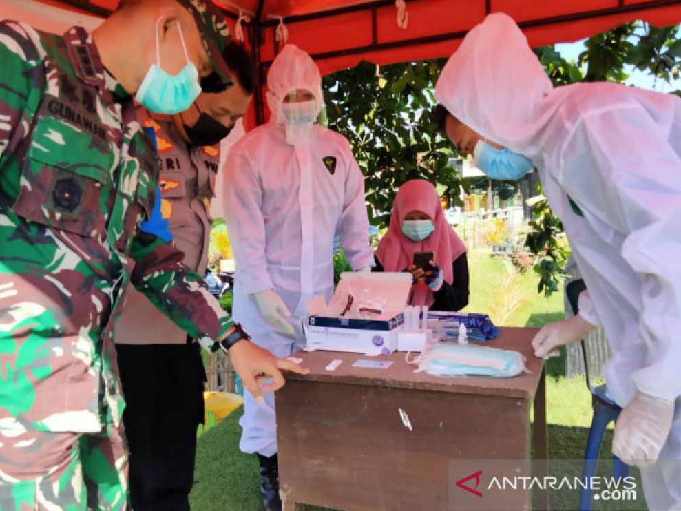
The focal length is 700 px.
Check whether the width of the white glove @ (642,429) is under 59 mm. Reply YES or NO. NO
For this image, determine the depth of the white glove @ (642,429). 1101 mm
